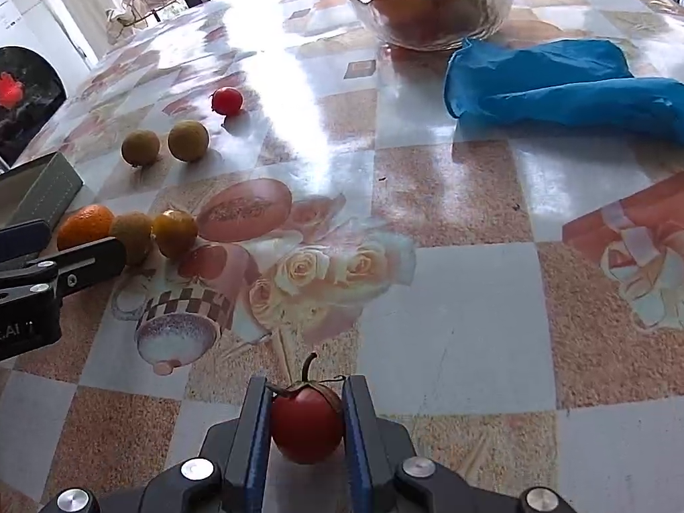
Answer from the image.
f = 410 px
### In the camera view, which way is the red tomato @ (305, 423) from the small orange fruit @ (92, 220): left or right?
Right

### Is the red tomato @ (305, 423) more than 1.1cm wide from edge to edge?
Yes

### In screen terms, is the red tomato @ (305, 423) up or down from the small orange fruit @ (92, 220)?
Down

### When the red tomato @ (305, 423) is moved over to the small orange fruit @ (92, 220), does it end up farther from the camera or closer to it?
Farther

